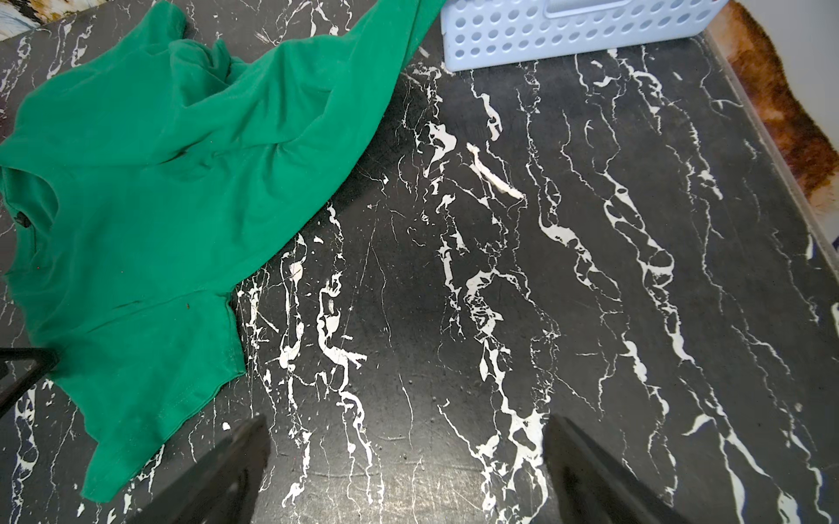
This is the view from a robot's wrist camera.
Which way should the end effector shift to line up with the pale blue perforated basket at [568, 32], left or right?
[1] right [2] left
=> 1
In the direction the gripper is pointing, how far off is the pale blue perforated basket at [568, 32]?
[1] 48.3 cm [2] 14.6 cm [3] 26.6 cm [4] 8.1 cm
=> 3
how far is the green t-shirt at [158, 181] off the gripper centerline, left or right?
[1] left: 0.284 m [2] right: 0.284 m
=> 1
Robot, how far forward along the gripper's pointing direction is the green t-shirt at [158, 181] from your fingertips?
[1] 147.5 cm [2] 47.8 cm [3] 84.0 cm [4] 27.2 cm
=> 4
